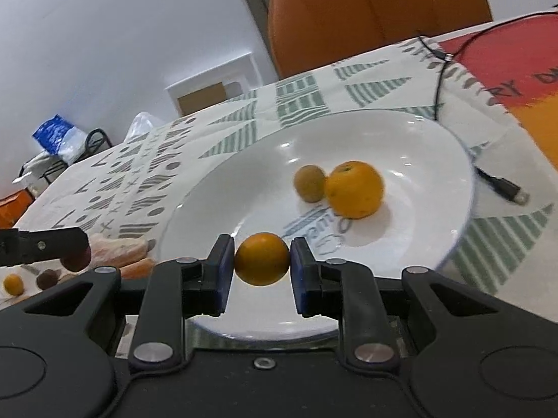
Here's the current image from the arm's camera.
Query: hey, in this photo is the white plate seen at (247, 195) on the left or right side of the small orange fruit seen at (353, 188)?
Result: left
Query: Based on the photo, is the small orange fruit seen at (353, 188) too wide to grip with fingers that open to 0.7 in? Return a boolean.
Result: true
